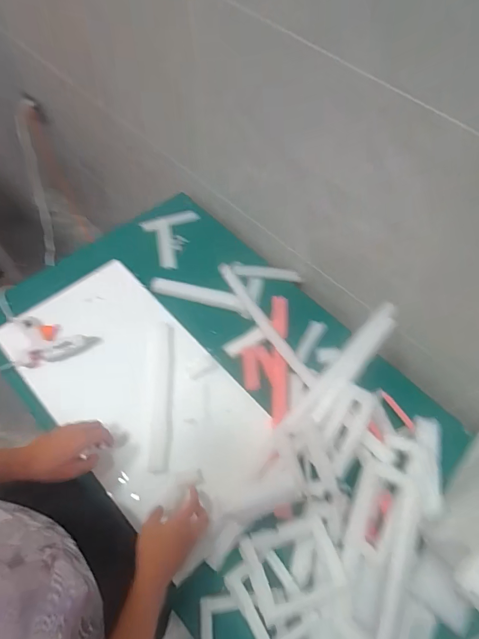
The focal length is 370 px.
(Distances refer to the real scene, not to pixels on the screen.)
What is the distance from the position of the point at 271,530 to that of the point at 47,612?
0.334 meters

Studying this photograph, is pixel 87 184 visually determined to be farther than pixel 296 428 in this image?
Yes

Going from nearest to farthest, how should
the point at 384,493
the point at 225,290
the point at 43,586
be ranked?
the point at 43,586
the point at 384,493
the point at 225,290

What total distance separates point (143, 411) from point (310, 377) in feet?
1.088

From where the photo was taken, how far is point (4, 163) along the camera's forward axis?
1.739m

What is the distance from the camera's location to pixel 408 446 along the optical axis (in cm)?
59.1

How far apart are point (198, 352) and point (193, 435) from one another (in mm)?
165

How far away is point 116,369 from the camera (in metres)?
0.744

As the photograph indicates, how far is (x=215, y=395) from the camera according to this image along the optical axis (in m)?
0.721

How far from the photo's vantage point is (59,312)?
0.792 metres

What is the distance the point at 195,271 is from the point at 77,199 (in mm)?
1235

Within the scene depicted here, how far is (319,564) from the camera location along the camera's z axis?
0.575 metres

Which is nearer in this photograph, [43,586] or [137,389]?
[43,586]

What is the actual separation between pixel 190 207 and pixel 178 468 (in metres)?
0.666

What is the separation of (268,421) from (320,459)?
11.8 centimetres

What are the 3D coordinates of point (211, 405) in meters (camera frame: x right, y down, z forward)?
(-0.052, 0.169, 0.712)

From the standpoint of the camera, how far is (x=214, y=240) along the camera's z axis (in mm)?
915

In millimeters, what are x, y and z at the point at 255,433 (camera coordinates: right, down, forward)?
(32, 212, 673)

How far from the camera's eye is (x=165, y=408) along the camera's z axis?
2.355 ft

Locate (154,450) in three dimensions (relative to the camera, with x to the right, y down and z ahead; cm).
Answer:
(-15.6, 24.4, 67.9)

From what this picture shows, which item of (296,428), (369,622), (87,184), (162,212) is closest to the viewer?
(369,622)

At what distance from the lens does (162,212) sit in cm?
101.3

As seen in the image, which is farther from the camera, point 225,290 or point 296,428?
point 225,290
